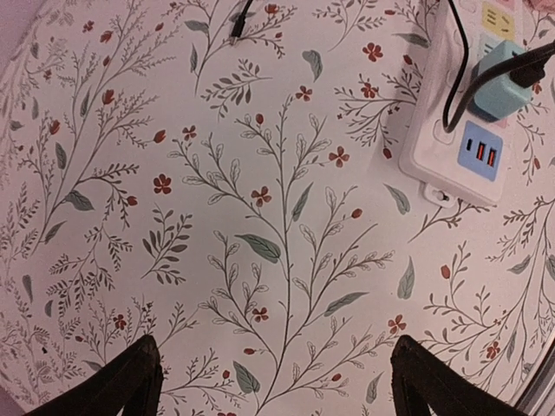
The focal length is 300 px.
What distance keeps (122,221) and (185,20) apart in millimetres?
186

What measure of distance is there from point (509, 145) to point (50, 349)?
1.524 ft

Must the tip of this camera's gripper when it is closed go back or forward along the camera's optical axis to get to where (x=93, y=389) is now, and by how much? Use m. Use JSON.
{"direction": "back", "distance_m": 0.037}

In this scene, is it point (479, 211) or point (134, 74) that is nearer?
point (479, 211)

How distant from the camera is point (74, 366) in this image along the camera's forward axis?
0.227 meters

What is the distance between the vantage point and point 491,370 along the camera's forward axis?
0.184 m

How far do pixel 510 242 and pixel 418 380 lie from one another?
191 mm

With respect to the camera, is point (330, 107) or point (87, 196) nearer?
point (330, 107)

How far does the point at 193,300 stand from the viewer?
21.4 centimetres

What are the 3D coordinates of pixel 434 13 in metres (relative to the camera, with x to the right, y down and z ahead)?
(0.142, -0.170, 0.200)

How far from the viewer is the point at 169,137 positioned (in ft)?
0.724

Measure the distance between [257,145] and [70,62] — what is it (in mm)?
233

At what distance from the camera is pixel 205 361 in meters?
0.212

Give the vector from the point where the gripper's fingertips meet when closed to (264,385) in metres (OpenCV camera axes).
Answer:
(-0.008, 0.092, 0.113)

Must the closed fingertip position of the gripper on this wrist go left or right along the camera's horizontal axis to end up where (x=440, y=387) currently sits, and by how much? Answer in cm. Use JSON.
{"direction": "right", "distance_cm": 4.4}

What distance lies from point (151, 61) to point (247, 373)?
0.907ft

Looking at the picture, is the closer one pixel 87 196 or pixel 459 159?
pixel 459 159

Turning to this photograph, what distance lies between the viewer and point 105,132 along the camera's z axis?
0.228m

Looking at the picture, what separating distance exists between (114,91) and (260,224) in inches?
7.10

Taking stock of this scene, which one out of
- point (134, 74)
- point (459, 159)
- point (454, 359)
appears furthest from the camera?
point (134, 74)

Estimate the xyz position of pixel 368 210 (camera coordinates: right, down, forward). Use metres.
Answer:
(0.066, 0.005, 0.203)

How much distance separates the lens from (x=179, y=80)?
22.2 centimetres

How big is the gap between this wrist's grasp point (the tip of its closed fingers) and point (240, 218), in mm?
129

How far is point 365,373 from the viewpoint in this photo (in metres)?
0.198

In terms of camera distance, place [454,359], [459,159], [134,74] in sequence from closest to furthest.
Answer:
[459,159] → [454,359] → [134,74]

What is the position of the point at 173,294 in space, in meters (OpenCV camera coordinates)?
(-0.079, 0.071, 0.216)

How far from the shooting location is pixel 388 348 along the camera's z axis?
0.197 meters
